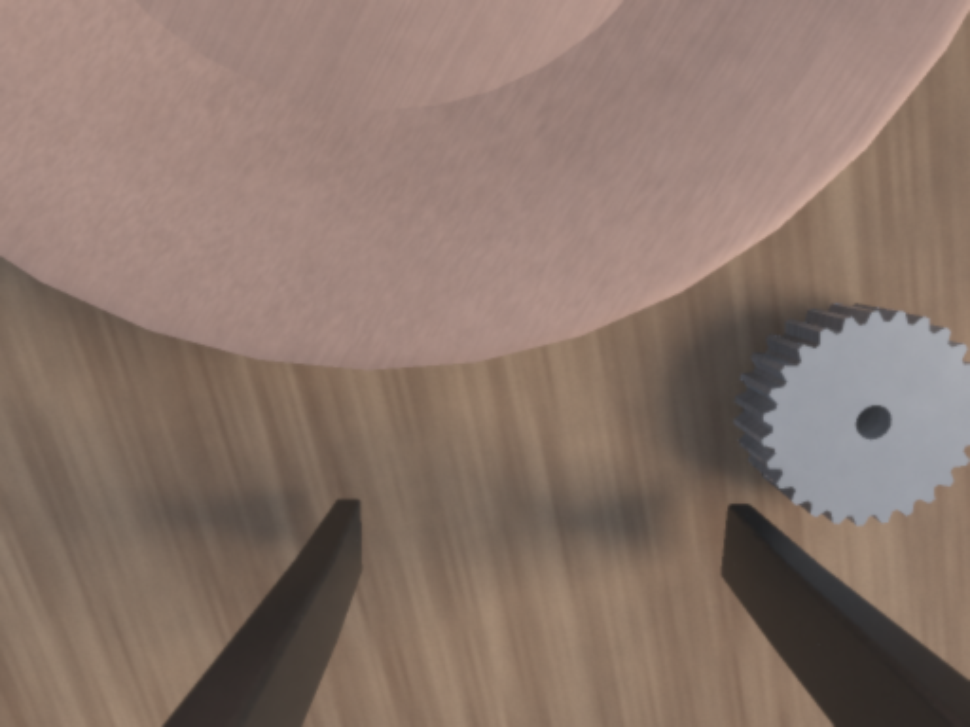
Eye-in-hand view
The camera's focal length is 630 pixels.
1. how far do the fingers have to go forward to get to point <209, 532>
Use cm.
0.9 cm.
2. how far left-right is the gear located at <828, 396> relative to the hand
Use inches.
Right by 2.4 in.
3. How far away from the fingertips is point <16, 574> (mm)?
132 mm.
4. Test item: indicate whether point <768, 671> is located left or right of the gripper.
Right.
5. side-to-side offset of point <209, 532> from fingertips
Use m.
Left by 0.082 m.
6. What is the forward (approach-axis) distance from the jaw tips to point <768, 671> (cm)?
1.1 cm.
